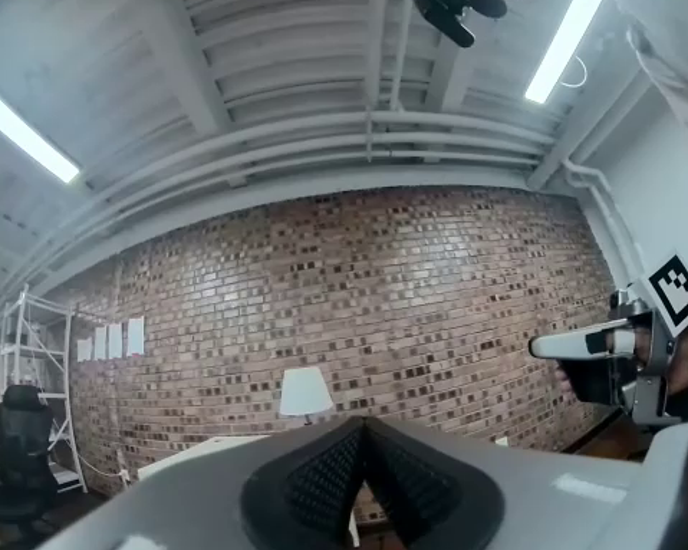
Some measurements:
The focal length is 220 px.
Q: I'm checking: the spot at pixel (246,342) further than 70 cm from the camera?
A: Yes.
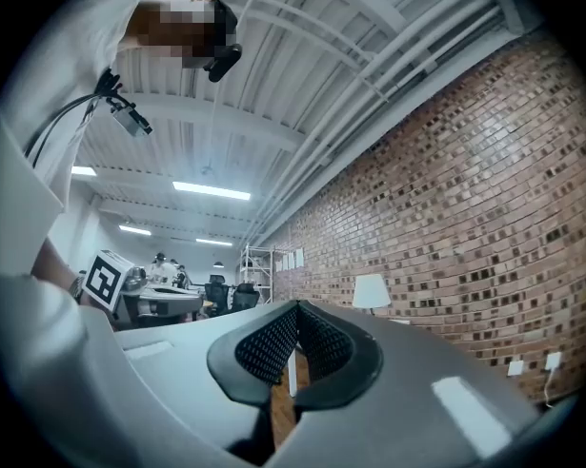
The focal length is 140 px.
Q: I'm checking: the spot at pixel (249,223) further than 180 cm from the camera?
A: Yes.
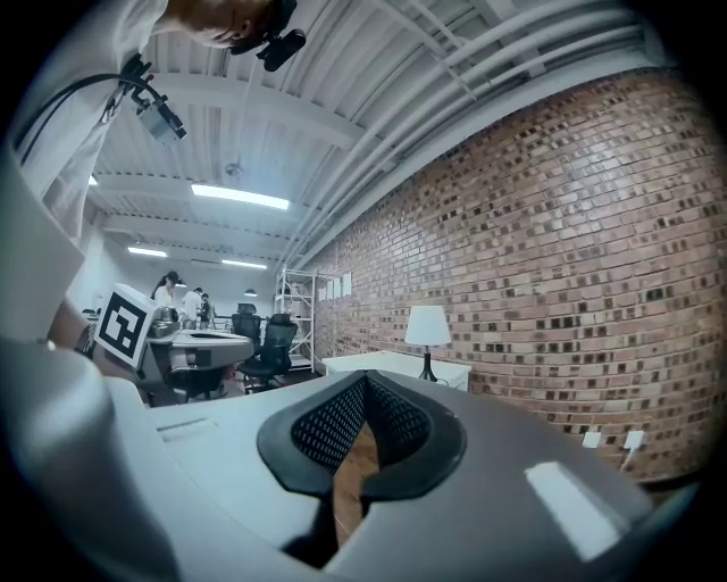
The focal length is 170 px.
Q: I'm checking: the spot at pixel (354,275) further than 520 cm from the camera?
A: No.
